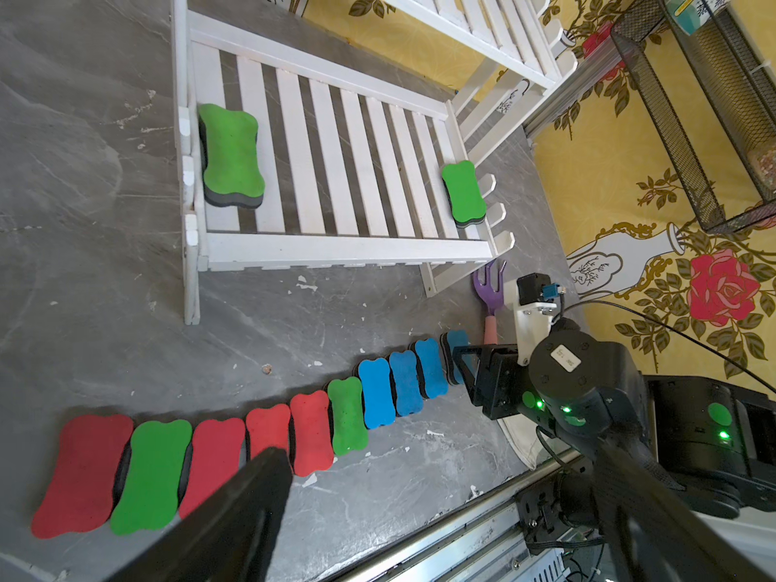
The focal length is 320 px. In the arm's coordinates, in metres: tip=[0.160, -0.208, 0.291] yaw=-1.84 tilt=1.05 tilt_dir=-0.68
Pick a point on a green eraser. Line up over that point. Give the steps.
Green eraser: pixel (232, 178)
Spot straight below the gripper: (263, 455)
Offset right in the image ≈ -0.079 m
Offset up in the image ≈ 0.166 m
Image right, in the arm's axes = (cos(yaw), sin(yaw)) = (cos(-1.84), sin(-1.84)) = (-0.266, -0.964)
Image up, in the arm's axes = (-sin(yaw), cos(yaw)) = (0.964, -0.266)
Move = offset right · image right + offset up · image up = -0.079 · (-0.266, -0.964) + 0.166 · (0.964, -0.266) = (0.181, 0.032) m
Target = tip + move = (0.160, -0.208) + (0.181, 0.032) = (0.341, -0.176) m
Length of the move = √(0.181² + 0.032²) = 0.184 m
Lined up before moving (within 0.02 m)? 0.184 ≥ 0.02, so no
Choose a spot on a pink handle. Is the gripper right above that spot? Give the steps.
Pink handle: pixel (491, 326)
Spot straight below the gripper: (263, 455)
Offset right in the image ≈ 0.299 m
Offset up in the image ≈ 0.173 m
Image right, in the arm's axes = (cos(yaw), sin(yaw)) = (cos(-1.84), sin(-1.84)) = (-0.266, -0.964)
Image up, in the arm's axes = (-sin(yaw), cos(yaw)) = (0.964, -0.266)
Move = offset right · image right + offset up · image up = 0.299 · (-0.266, -0.964) + 0.173 · (0.964, -0.266) = (0.087, -0.334) m
Target = tip + move = (0.160, -0.208) + (0.087, -0.334) = (0.247, -0.542) m
Length of the move = √(0.087² + (-0.334)²) = 0.345 m
Lined up (within 0.02 m)? 0.345 ≥ 0.02, so no
